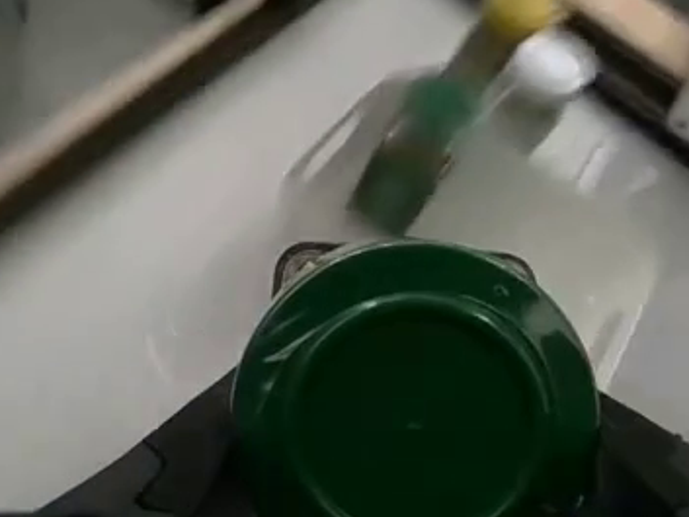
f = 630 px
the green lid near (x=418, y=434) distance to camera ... 7.2 centimetres
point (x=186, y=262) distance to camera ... 37.2 centimetres
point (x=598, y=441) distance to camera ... 7.6 centimetres
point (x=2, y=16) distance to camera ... 141.4 centimetres
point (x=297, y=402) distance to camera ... 7.2 centimetres
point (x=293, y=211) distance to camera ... 40.6 centimetres
